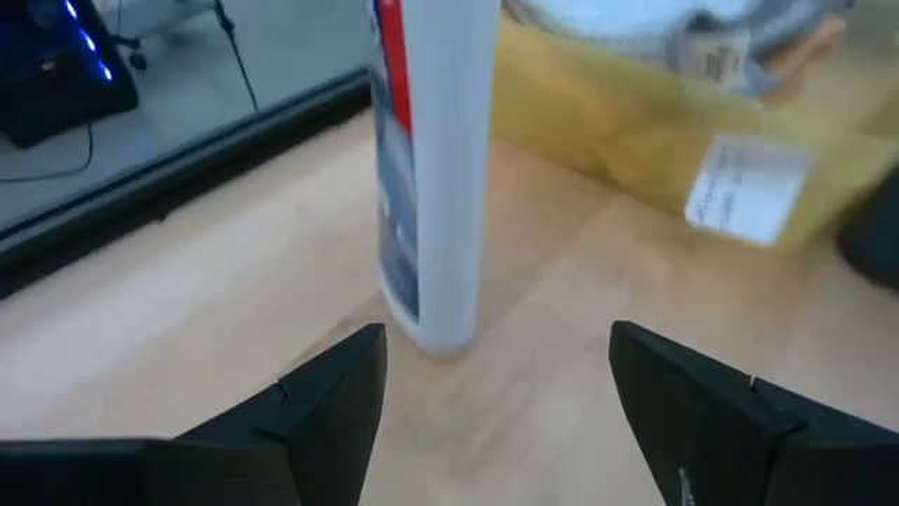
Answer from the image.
Question: Current distance from fingertips to the white bottle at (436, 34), in cm?
Answer: 6.7 cm

